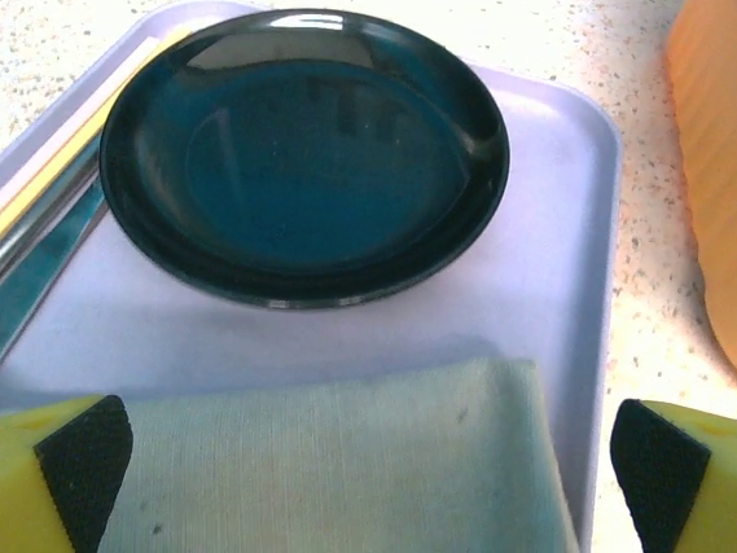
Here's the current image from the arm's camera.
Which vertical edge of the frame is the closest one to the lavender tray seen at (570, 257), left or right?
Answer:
right
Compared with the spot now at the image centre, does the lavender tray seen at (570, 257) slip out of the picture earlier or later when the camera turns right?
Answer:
later
